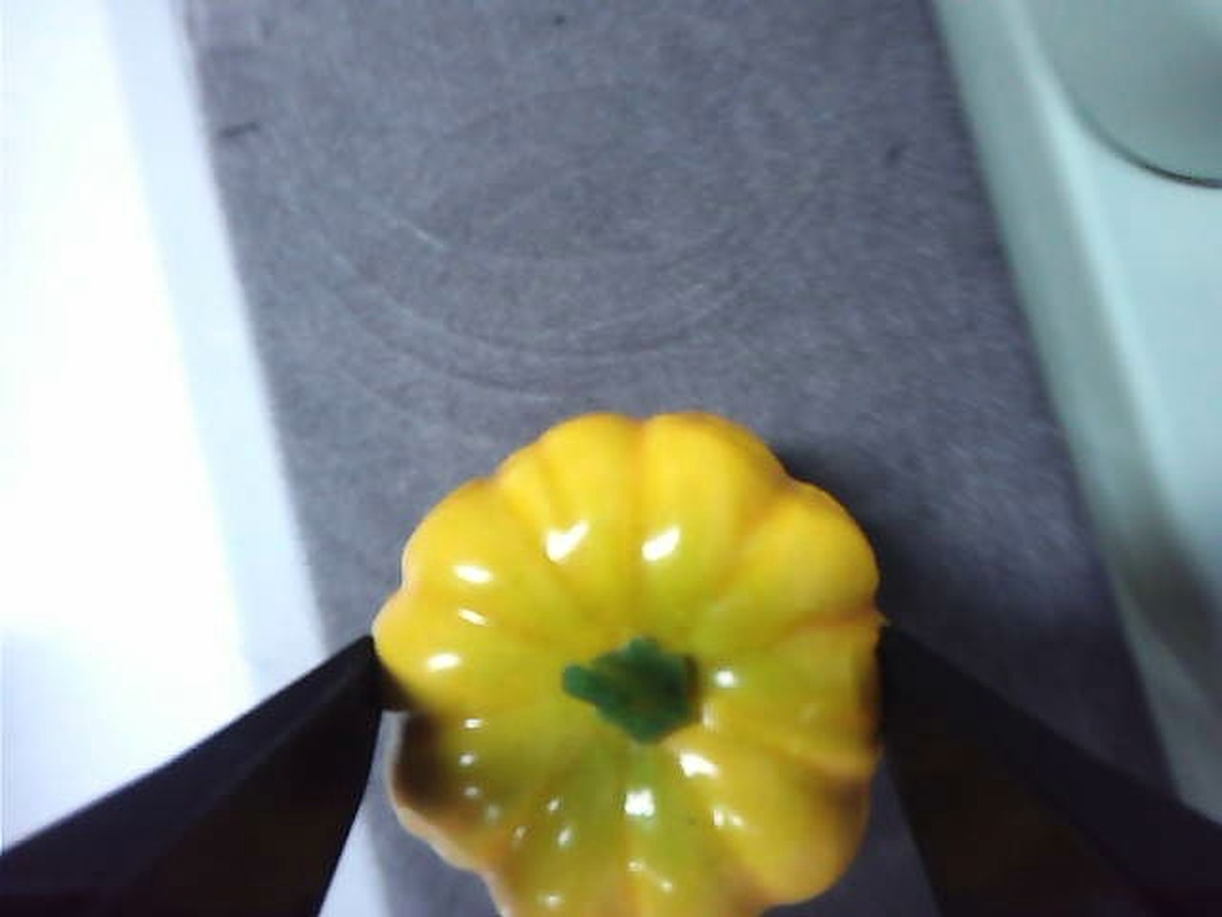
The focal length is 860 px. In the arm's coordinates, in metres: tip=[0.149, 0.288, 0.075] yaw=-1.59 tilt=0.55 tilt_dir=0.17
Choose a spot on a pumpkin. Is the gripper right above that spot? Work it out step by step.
Pumpkin: pixel (632, 554)
Going straight down, the gripper lands at: (633, 662)
Offset right in the picture: about 0.001 m
Offset up in the picture: about 0.014 m
Picture right, in the arm's axes = (cos(yaw), sin(yaw)) = (cos(-1.59), sin(-1.59)) = (-0.019, -1.000)
Picture up, in the arm's axes = (-sin(yaw), cos(yaw)) = (1.000, -0.019)
Move = offset right * picture right + offset up * picture up = 0.001 * (-0.019, -1.000) + 0.014 * (1.000, -0.019) = (0.014, -0.001) m
Goal = tip + move = (0.149, 0.288) + (0.014, -0.001) = (0.163, 0.287) m
Length of the move = sqrt(0.014^2 + (-0.001)^2) = 0.014 m
Lined up (within 0.02 m)? 0.014 < 0.02, so yes
